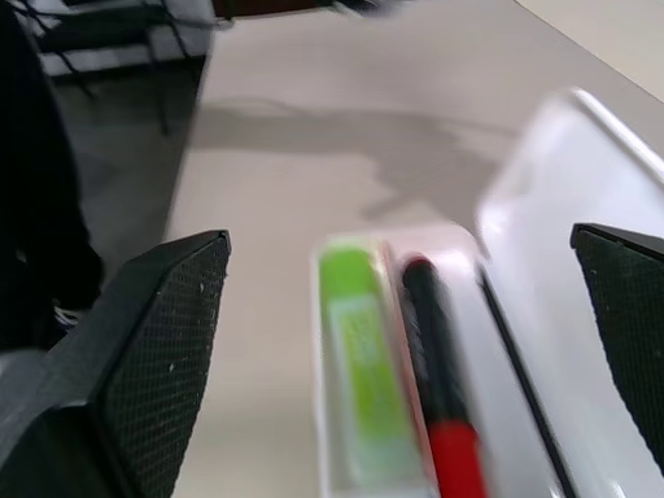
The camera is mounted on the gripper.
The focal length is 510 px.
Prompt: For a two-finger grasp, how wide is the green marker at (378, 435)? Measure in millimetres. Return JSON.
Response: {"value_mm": 24}

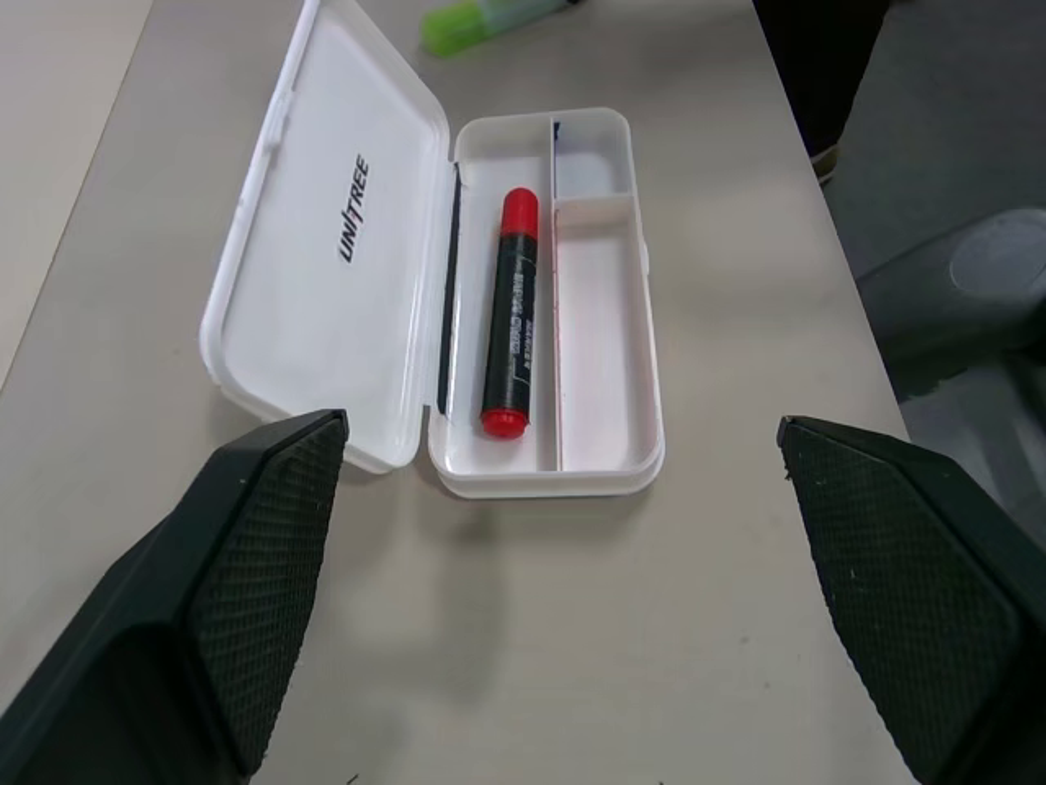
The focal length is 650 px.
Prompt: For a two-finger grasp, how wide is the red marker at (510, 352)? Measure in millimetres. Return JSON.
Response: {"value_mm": 17}

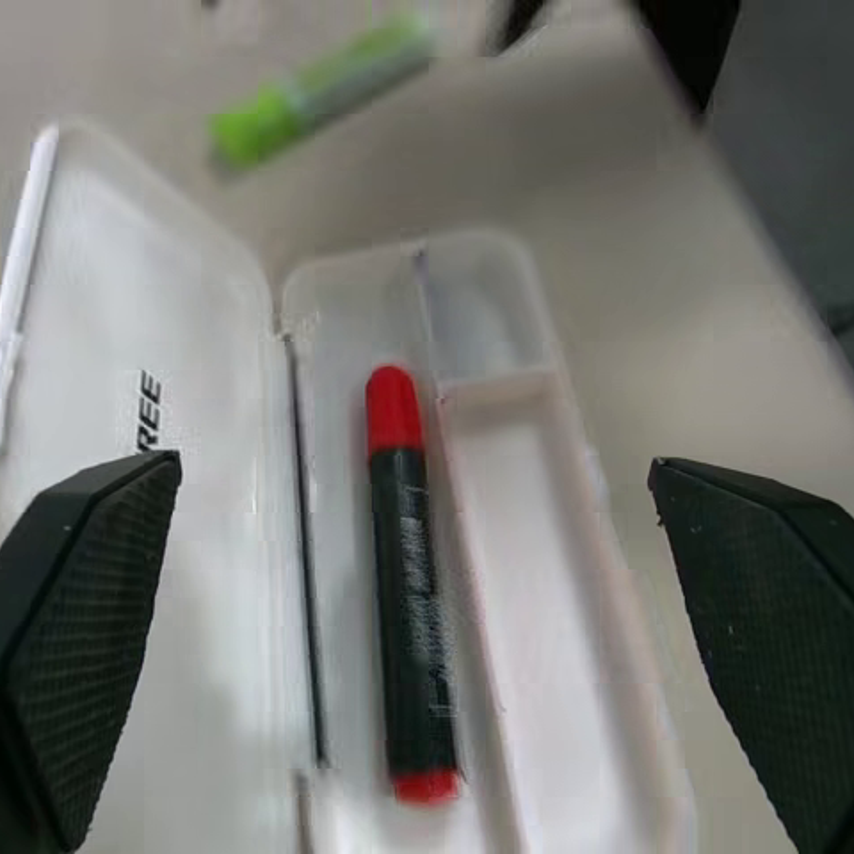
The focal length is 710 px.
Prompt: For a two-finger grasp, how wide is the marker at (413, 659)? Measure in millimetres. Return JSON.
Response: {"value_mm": 16}

